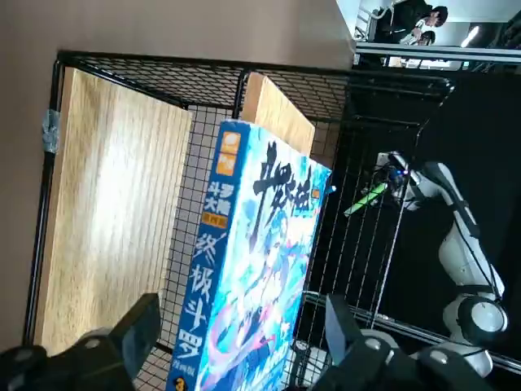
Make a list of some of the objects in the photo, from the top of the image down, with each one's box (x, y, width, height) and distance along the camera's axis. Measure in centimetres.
- wooden board: [37, 68, 154, 286], 27.2 cm
- wooden board: [241, 72, 74, 84], 17.8 cm
- blue book: [167, 121, 164, 270], 16.8 cm

